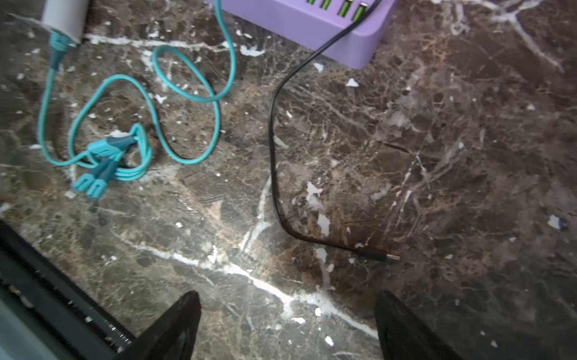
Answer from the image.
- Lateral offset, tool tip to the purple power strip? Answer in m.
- 0.007 metres right
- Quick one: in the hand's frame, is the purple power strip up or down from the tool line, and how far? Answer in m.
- 0.119 metres up
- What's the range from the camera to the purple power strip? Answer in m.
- 0.133 metres
